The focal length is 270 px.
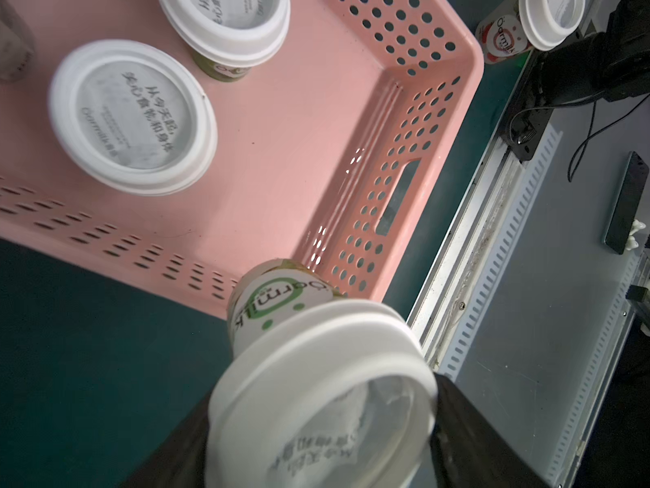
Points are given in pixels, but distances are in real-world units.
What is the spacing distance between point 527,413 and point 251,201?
0.546 m

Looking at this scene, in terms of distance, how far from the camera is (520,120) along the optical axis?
34.3 cm

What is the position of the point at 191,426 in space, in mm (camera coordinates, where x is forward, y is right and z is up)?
(73, -34, -44)

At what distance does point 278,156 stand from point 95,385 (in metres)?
0.216

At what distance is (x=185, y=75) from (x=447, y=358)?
15.22 inches

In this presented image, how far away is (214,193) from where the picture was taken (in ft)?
0.726

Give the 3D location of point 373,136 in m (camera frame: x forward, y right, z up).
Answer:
(0.271, 0.049, 0.102)

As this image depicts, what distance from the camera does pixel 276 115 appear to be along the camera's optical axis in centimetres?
23.2

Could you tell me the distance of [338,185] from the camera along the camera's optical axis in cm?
26.4

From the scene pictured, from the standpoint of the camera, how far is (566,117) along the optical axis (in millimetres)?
391

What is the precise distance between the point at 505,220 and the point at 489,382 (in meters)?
0.223

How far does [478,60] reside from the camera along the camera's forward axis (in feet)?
0.691

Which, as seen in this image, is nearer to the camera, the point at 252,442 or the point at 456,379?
the point at 252,442

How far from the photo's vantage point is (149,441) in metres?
0.234

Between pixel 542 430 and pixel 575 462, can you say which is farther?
pixel 575 462

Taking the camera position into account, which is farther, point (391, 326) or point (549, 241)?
point (549, 241)

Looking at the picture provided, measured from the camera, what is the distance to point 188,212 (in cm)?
21.5

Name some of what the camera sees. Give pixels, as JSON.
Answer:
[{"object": "white-lidded yogurt cup", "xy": [282, 304]}]
